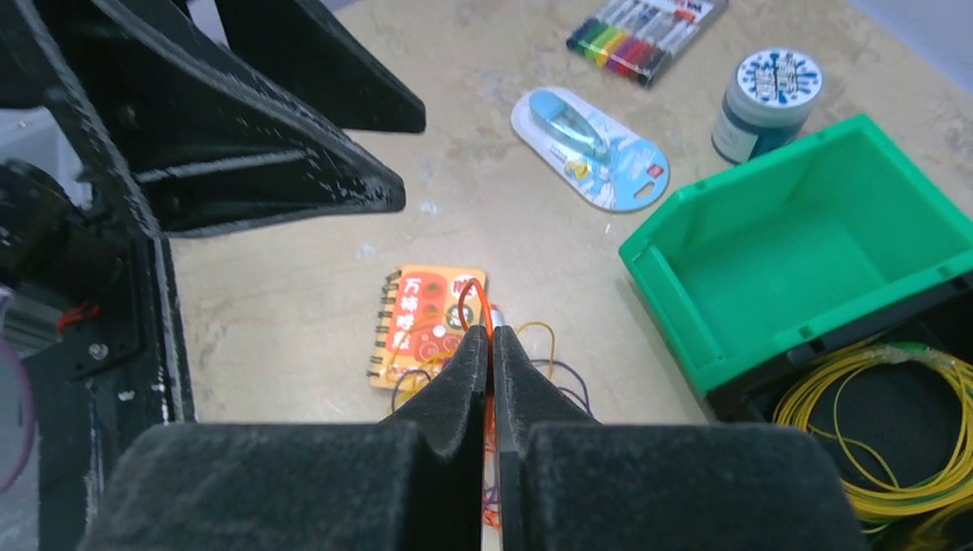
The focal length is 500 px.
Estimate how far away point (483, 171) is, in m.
0.463
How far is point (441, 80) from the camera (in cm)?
52.0
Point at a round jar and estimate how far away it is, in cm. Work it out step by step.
Location: (771, 92)
Opposite edges: (727, 87), (801, 124)
Span in the image = √((801 − 727)² + (124 − 87)²) = 83 px
Actual span ≈ 6.1 cm
Depth = focal length × actual span / span in the image = 500 × 6.1 / 83 = 36.7 cm
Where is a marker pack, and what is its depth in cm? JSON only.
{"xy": [637, 33], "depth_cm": 48.7}
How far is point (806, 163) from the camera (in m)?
0.344
